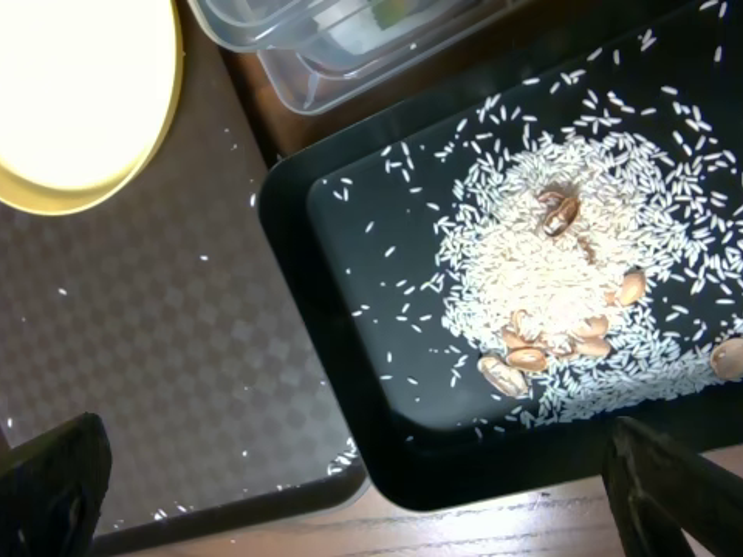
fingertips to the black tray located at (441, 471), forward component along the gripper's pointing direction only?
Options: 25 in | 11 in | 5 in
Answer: 5 in
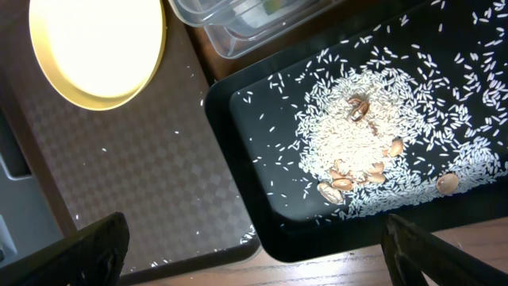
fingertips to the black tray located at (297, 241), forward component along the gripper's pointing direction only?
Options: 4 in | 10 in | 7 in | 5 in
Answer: 5 in
